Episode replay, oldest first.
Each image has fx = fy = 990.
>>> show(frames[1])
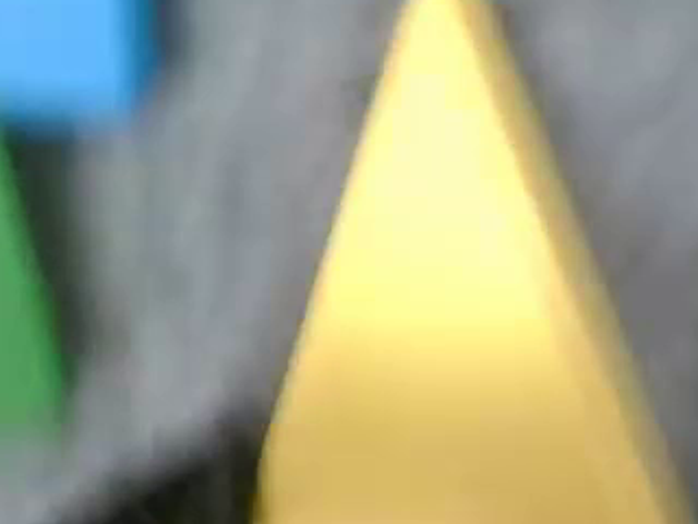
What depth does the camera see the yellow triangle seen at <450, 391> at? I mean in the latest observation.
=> 10.5 cm
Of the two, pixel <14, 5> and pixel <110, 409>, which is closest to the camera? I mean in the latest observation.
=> pixel <14, 5>
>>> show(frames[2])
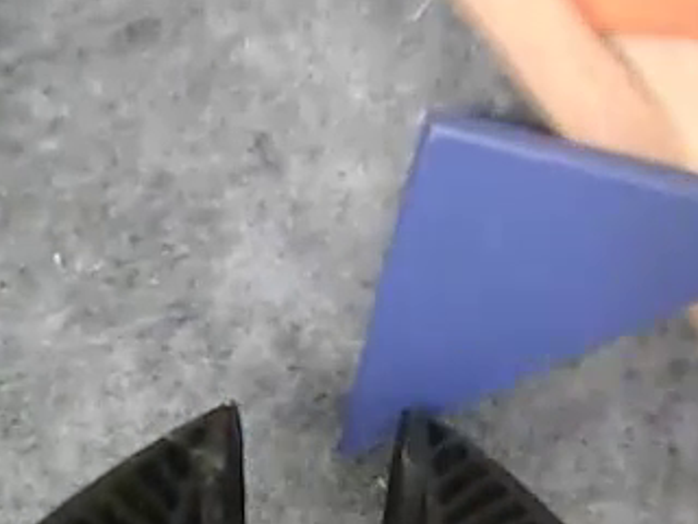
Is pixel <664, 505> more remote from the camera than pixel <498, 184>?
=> yes
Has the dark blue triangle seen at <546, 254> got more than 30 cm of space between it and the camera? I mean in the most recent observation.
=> no
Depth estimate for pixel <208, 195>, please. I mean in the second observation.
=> 12.7 cm
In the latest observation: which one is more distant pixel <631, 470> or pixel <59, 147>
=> pixel <631, 470>
